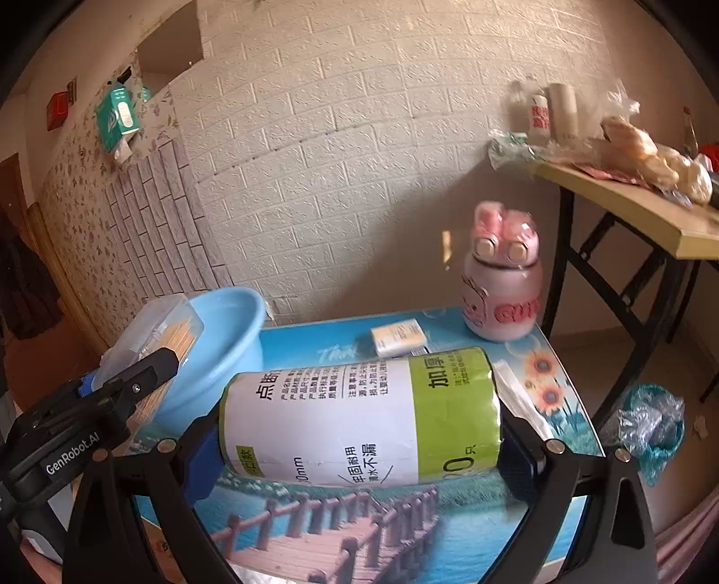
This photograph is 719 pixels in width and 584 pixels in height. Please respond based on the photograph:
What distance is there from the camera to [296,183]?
695mm

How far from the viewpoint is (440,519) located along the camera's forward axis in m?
0.164

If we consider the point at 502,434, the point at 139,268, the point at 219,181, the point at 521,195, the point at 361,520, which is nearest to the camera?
the point at 502,434

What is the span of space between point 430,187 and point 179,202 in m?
0.820

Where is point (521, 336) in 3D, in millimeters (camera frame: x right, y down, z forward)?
(203, 35, 303)

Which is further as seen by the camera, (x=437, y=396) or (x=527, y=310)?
(x=527, y=310)

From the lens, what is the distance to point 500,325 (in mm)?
294

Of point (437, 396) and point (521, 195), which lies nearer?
point (437, 396)

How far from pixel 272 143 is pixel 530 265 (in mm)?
694

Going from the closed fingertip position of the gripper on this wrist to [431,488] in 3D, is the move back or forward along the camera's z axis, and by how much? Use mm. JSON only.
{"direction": "forward", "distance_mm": 62}

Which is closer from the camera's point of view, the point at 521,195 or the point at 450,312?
the point at 450,312

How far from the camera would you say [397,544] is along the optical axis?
0.154 metres

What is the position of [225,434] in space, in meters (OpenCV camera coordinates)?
(-0.047, 0.044, 0.081)

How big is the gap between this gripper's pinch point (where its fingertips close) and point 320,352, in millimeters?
252

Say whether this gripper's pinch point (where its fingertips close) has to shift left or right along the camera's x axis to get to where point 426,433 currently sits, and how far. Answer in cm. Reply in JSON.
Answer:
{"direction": "right", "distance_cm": 1.8}

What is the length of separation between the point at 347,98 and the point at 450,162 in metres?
0.310

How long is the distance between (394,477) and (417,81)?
0.747 meters

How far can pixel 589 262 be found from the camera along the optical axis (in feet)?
1.662

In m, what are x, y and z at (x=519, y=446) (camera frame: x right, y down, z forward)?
(0.049, 0.043, 0.067)

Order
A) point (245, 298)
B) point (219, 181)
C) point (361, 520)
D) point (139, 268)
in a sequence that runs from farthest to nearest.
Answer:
point (139, 268), point (219, 181), point (245, 298), point (361, 520)

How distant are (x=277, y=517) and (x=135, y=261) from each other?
4.208 ft

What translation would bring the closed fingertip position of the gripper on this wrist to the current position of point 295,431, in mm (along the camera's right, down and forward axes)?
(-21, 2, -51)

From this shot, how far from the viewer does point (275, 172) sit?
2.229 ft

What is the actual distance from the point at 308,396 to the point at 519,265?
10.21 inches

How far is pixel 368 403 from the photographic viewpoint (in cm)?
7.9

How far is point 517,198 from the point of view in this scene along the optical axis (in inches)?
24.56

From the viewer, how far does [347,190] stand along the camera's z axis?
0.693 metres
